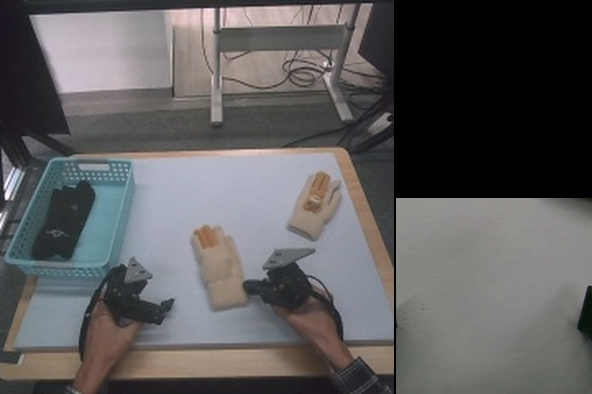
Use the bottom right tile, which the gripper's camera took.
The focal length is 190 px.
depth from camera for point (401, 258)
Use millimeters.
109 mm
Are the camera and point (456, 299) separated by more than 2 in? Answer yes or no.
Yes
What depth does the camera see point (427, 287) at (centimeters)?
10.4 cm
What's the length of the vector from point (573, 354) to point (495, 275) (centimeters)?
5.7 cm
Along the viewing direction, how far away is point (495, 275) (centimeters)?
11.2 cm
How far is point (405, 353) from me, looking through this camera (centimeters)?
8.8 cm
